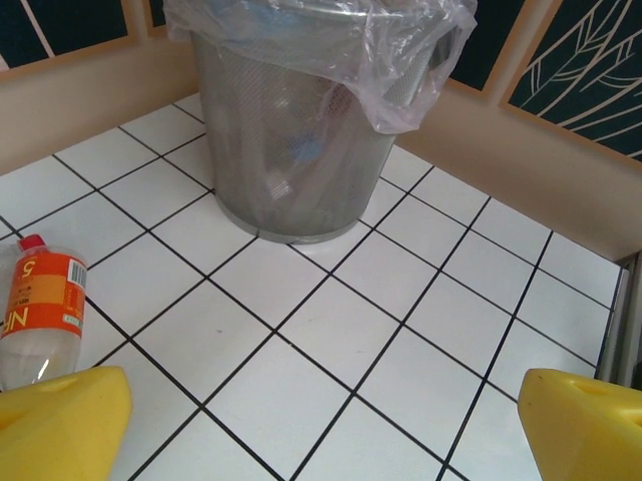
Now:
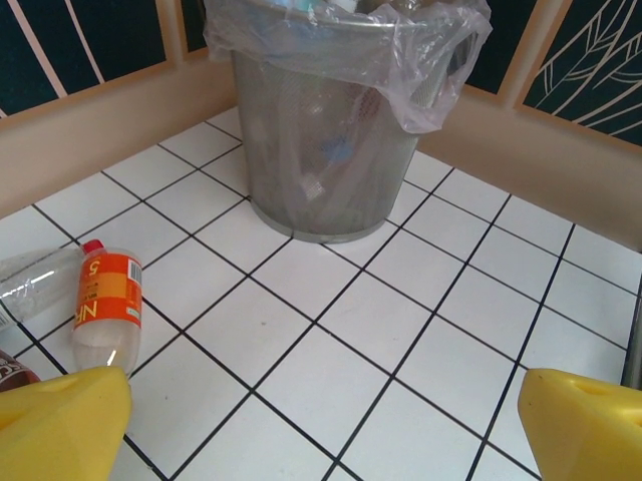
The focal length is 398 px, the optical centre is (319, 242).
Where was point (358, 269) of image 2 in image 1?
[325, 273]
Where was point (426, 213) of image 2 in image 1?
[402, 214]
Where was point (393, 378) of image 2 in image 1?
[354, 394]
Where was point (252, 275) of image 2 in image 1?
[211, 277]
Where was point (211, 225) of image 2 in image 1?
[170, 220]
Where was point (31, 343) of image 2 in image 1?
out of view
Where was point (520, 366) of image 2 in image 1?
[487, 383]
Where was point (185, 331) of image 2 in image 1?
[133, 338]
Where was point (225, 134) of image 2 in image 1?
[193, 119]
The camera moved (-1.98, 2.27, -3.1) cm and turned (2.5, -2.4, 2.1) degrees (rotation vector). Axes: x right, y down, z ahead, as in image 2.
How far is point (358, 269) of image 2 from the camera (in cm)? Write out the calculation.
Same point in image 1: (325, 273)
Lens distortion: small
Without the rotation = (325, 273) rotated by (-2.5, 2.4, -2.1) degrees = (343, 290)
Parallax in y = 290 - 269 = 21 px
Pixels from centre = 290 - 242 = 48 px
Depth = (focal length · move down - pixels from centre · move ahead) / parallax = (398 · 2.27 - 48 · (-3.1)) / 21 = (903.46 - (-148.8)) / 21 = 1052.26 / 21 = 50.1 cm
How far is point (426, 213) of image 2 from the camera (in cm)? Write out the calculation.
Same point in image 1: (402, 214)
Lens distortion: small
Without the rotation = (402, 214) rotated by (-2.5, 2.4, -2.1) degrees = (419, 228)
Parallax in y = 228 - 213 = 15 px
Pixels from centre = 228 - 242 = -14 px
Depth = (focal length · move down - pixels from centre · move ahead) / parallax = (398 · 2.27 - (-14) · (-3.1)) / 15 = (903.46 - 43.4) / 15 = 860.06 / 15 = 57.3 cm
